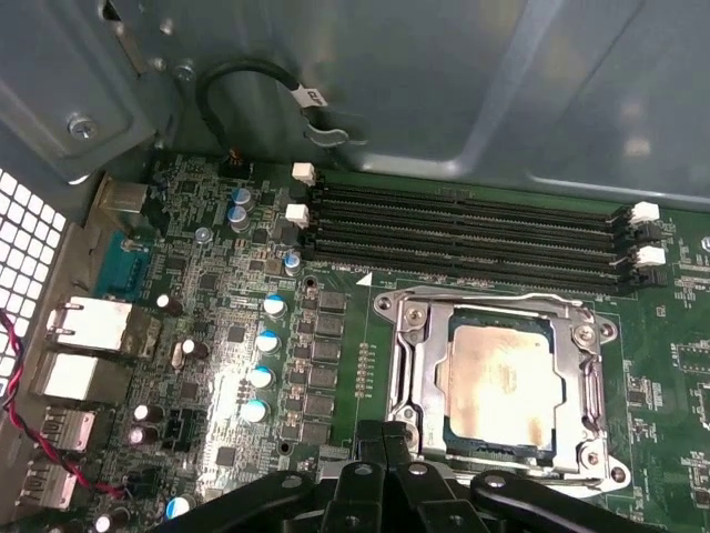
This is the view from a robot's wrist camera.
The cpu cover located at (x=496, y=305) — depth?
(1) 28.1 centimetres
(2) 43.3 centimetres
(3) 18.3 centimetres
(3) 18.3 centimetres

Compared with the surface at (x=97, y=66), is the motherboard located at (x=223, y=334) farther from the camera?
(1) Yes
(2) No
(1) Yes

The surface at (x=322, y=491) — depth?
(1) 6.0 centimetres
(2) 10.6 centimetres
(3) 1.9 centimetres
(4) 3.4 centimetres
(2) 10.6 centimetres

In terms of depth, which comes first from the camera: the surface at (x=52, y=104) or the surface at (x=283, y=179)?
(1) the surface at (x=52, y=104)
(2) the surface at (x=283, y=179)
(1) the surface at (x=52, y=104)

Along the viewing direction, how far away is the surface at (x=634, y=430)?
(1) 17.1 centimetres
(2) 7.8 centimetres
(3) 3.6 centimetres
(1) 17.1 centimetres

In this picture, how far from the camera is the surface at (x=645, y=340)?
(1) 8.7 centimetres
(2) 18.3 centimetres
(2) 18.3 centimetres

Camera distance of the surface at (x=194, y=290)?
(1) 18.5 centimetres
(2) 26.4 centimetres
(1) 18.5 centimetres

